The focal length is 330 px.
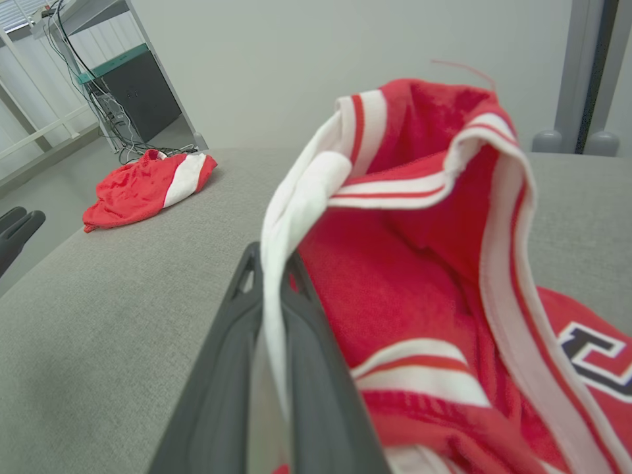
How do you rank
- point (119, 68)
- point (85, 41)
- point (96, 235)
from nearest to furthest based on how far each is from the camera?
point (96, 235) → point (119, 68) → point (85, 41)

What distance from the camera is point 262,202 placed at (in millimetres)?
374

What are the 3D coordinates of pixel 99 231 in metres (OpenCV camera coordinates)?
(-0.327, -0.009, 0.445)

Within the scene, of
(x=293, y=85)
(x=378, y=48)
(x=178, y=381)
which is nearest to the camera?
(x=178, y=381)

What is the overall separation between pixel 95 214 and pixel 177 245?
8.15 inches

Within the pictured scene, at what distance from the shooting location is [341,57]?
647 millimetres

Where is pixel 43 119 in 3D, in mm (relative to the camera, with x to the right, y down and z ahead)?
(-2359, -1027, 2441)

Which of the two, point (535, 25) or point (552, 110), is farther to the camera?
point (552, 110)

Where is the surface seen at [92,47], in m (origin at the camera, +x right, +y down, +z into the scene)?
(-1.842, -1.575, 2.367)

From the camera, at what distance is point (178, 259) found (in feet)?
1.08

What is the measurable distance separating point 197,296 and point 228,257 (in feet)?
0.16

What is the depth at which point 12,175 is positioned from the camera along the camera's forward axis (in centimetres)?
232.8

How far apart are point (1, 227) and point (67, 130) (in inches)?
127.18

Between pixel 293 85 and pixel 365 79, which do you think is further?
pixel 293 85

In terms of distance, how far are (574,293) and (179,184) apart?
424mm

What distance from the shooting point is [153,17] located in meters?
0.82

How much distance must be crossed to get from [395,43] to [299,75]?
231mm

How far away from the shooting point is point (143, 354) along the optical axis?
9.82 inches

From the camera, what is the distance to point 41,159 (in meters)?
2.44

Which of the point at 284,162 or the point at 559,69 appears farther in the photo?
the point at 559,69

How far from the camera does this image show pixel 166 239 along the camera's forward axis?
1.198 ft

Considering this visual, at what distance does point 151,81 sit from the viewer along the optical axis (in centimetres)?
192.2

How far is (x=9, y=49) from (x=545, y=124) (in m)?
3.42
